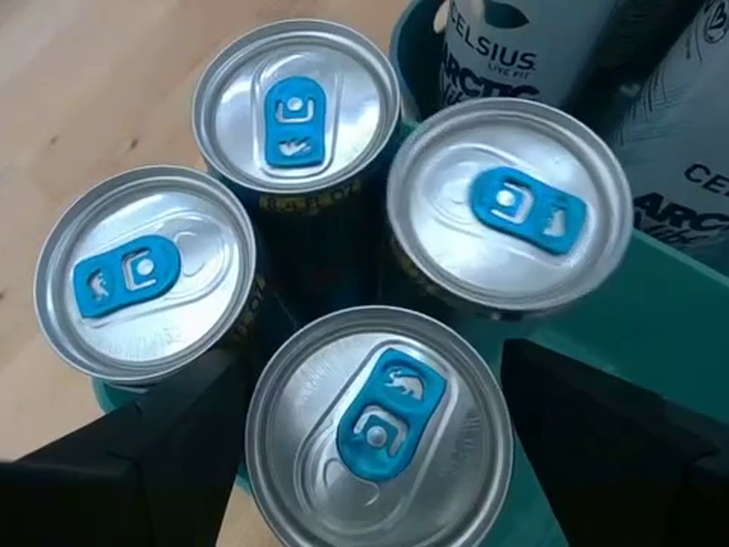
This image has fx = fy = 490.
the silver-topped soda can at (154, 290) L/R of the jaws - Left.
Up/down to aim the jaws at the silver-topped soda can at (154, 290) (camera frame) - Up.
